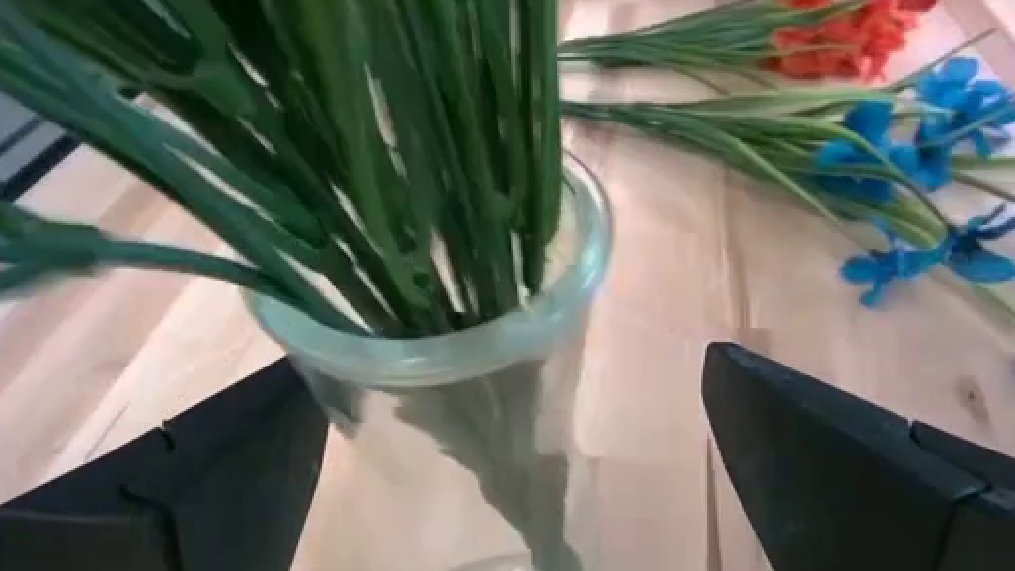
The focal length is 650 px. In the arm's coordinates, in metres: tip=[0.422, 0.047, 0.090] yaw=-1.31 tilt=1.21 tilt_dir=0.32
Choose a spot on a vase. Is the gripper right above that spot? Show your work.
Vase: pixel (449, 404)
Where the gripper would land: (536, 376)
Gap right in the image ≈ -0.012 m
Gap up in the image ≈ -0.015 m
Image right, in the arm's axes = (cos(yaw), sin(yaw)) = (cos(-1.31), sin(-1.31)) = (0.258, -0.966)
Image up, in the arm's axes = (-sin(yaw), cos(yaw)) = (0.966, 0.258)
Move = gap right · image right + gap up · image up = -0.012 · (0.258, -0.966) + (-0.015) · (0.966, 0.258) = (-0.018, 0.008) m
Goal = tip + move = (0.422, 0.047) + (-0.018, 0.008) = (0.404, 0.055) m
Distance to move = √((-0.018)² + 0.008²) = 0.01970 m
Lined up (within 0.02 m)? 0.01970 < 0.02, so yes
